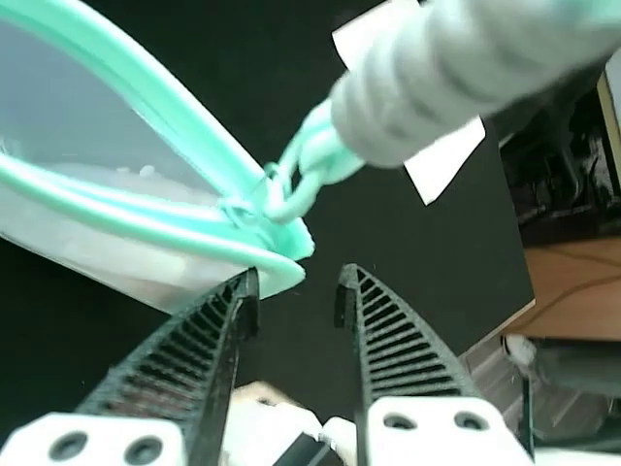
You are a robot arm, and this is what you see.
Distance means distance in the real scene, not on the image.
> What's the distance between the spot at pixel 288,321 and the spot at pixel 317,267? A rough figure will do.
6 cm
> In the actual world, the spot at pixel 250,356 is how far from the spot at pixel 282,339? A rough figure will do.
3 cm
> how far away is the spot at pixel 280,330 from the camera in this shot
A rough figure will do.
38 cm
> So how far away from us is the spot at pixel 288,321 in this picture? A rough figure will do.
38 cm
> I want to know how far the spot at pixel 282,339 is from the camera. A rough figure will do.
37 cm
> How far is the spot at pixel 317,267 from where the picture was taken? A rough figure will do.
41 cm
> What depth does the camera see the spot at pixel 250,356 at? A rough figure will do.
36 cm
